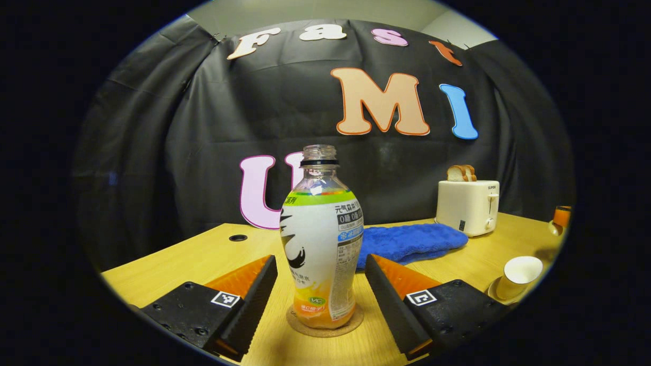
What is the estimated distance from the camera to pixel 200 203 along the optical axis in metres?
0.568

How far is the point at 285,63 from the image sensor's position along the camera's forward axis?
1.904 feet

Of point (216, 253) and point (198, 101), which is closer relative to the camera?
point (216, 253)

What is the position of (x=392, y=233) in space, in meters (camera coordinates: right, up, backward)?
(0.159, -0.134, -0.364)

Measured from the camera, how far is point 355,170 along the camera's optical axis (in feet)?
2.047

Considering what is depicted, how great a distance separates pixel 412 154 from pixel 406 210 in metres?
0.253

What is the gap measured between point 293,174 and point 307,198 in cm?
53.0

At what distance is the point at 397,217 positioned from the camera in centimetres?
63.1

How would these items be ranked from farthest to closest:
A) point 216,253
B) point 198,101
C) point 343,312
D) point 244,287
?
1. point 198,101
2. point 216,253
3. point 343,312
4. point 244,287

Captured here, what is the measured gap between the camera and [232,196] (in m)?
0.626

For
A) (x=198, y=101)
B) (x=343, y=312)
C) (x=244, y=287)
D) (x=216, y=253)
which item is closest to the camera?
(x=244, y=287)

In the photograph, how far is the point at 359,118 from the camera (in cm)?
57.8

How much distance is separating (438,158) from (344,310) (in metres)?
0.697

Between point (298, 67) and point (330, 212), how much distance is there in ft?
2.523

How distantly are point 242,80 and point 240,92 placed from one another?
8.2 centimetres

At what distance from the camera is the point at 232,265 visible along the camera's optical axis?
274mm

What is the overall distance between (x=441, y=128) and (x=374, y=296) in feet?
2.392

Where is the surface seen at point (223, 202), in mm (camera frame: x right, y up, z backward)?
(-426, -94, -613)

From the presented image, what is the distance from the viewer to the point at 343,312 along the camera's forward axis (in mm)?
124

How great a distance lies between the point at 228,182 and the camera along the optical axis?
630 mm

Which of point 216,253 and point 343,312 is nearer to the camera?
point 343,312

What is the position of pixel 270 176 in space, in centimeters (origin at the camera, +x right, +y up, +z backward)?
(-21.7, 3.0, -64.5)

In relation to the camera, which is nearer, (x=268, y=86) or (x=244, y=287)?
(x=244, y=287)
